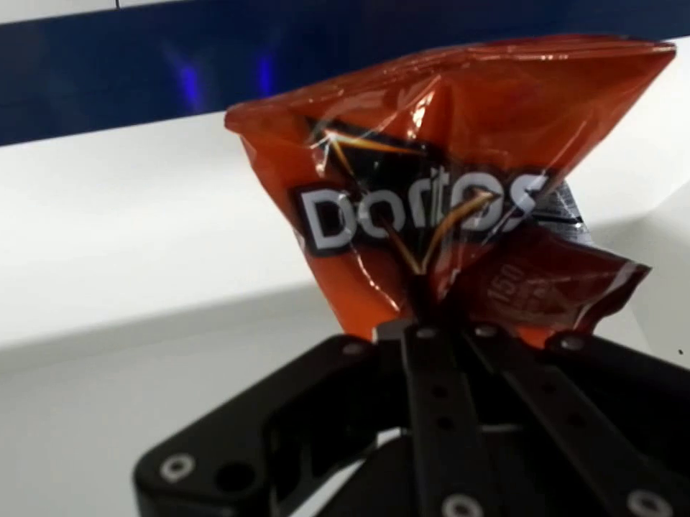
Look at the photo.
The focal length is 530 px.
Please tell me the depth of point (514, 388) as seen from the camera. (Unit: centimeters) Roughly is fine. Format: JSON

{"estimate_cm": 10}

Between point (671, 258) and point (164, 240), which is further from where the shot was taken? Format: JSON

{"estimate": "point (671, 258)"}

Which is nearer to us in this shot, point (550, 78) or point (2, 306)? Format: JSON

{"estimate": "point (550, 78)"}

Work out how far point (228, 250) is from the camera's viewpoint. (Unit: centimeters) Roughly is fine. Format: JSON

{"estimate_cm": 39}

